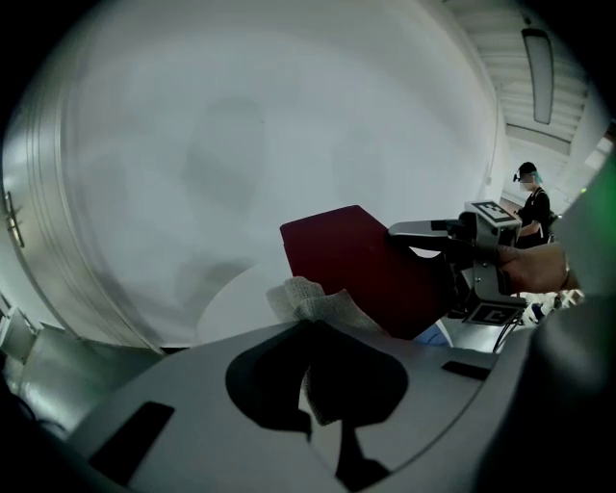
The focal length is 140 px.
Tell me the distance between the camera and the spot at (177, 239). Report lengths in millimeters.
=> About 342 mm
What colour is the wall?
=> White
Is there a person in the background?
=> Yes, a person is standing in the background on the right.
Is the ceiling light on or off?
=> The ceiling light looks switched off.
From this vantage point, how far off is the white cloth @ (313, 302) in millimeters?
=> About 113 mm
